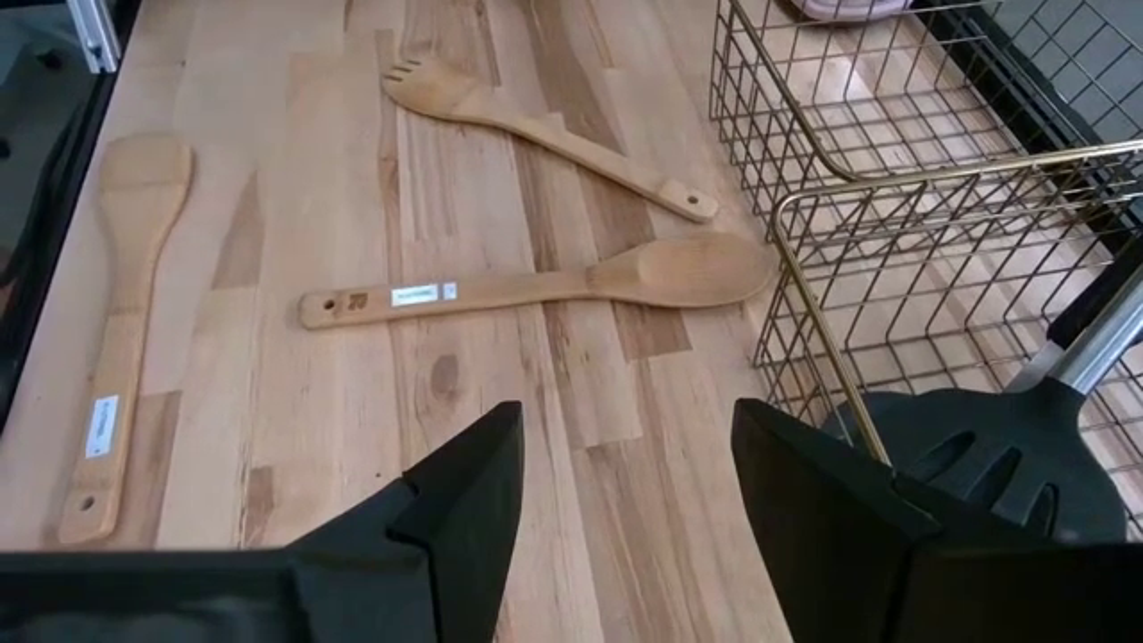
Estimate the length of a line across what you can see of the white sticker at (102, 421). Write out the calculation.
Real span ≈ 3.4 cm
Opposite edges: (96, 456), (108, 396)
Apparent span = √((108 - 96)² + (456 - 396)²) = 61 px
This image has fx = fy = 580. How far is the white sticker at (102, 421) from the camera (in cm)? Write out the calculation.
Depth = focal length × real span / apparent span = 580 × 3.4 / 61 = 32.3 cm
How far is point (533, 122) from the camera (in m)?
0.458
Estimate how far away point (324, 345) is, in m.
0.357
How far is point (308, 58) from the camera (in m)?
0.499
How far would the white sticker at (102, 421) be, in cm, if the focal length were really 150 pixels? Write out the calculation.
Depth = focal length × real span / apparent span = 150 × 3.4 / 61 = 8.4 cm
